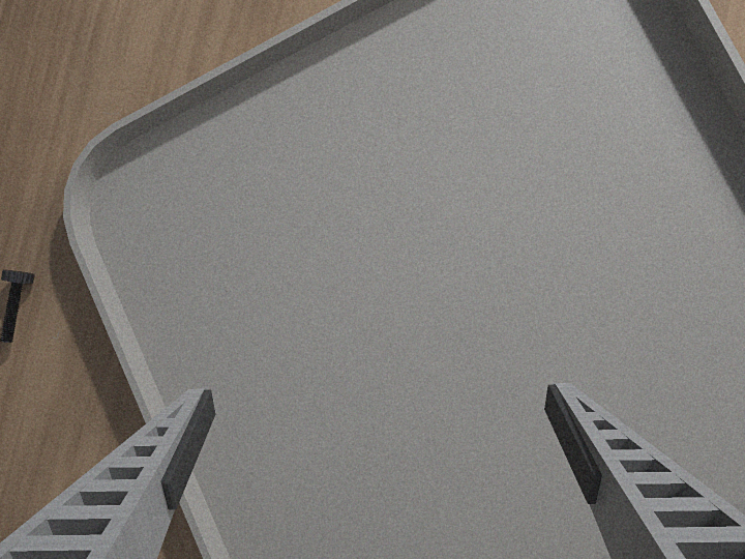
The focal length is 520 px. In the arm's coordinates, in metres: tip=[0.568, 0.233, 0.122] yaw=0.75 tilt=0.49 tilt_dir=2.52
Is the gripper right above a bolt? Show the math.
Bolt: at (13, 300)
Spot straight below the gripper: (407, 346)
Error right in the image ≈ -0.205 m
Error up in the image ≈ 0.026 m
Image right, in the arm's axes = (cos(yaw), sin(yaw)) = (cos(0.75), sin(0.75)) = (0.732, 0.682)
Image up, in the arm's axes = (-sin(yaw), cos(yaw)) = (-0.682, 0.732)
Move = error right * image right + error up * image up = -0.205 * (0.732, 0.682) + 0.026 * (-0.682, 0.732) = (-0.168, -0.121) m
Target = tip + move = (0.568, 0.233) + (-0.168, -0.121) = (0.400, 0.112) m
Distance to move = sqrt((-0.168)^2 + (-0.121)^2) = 0.207 m
Lined up (within 0.02 m)? 0.207 >= 0.02, so no
